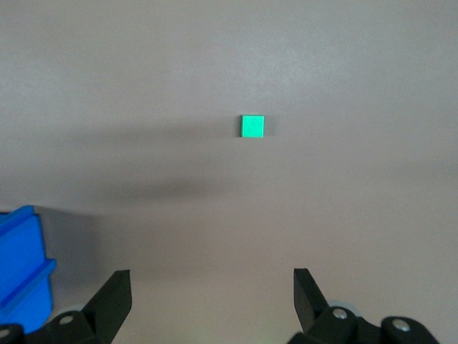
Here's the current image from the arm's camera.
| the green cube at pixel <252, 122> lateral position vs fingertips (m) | 0.049 to the right |
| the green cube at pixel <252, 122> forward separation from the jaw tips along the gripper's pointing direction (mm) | 312 |
